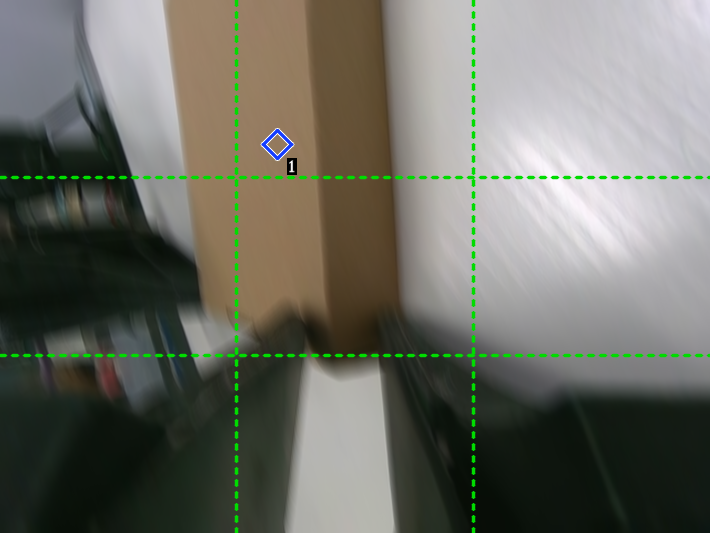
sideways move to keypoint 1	left 0.024 meters
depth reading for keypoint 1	0.154 meters
